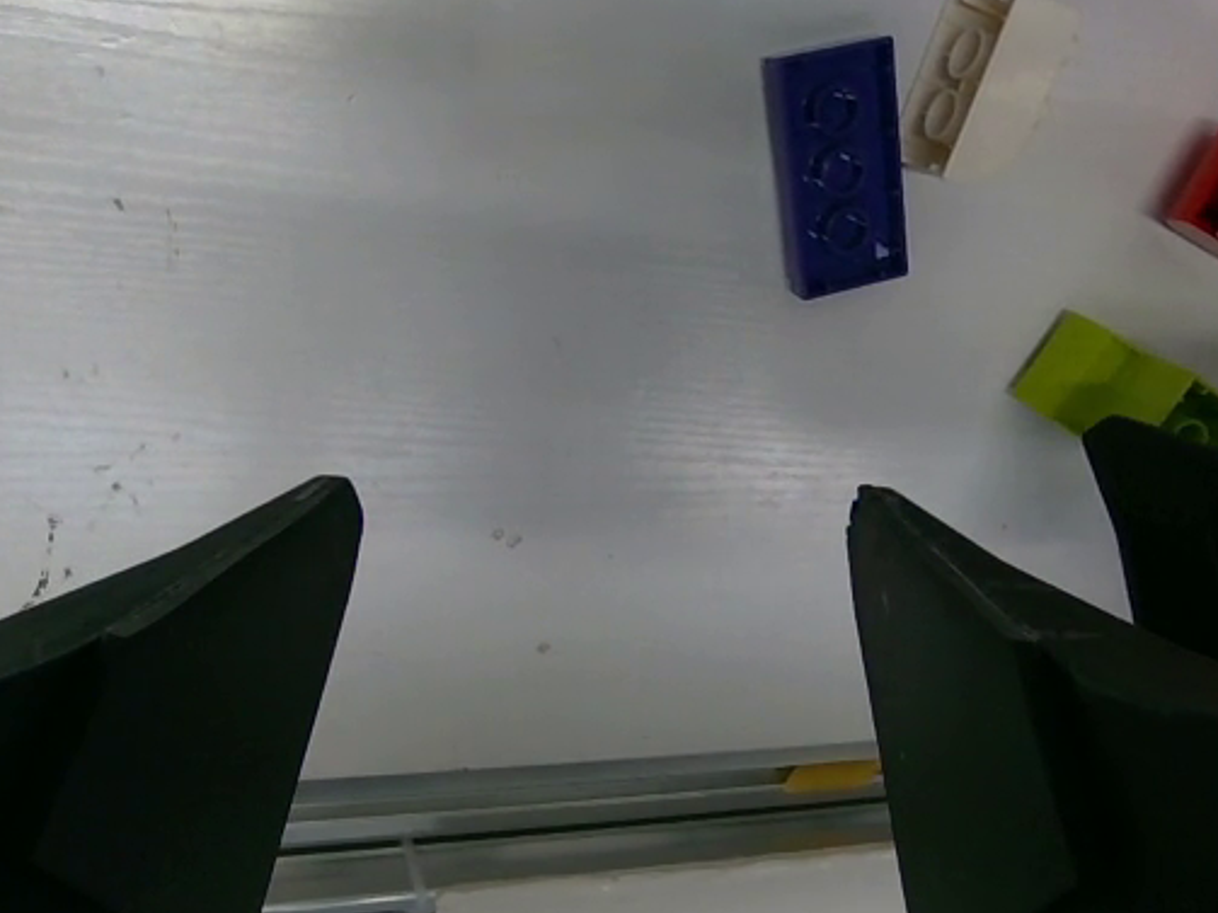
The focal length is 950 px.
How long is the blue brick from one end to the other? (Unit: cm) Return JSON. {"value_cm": 6}
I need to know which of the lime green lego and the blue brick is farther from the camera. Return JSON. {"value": "lime green lego"}
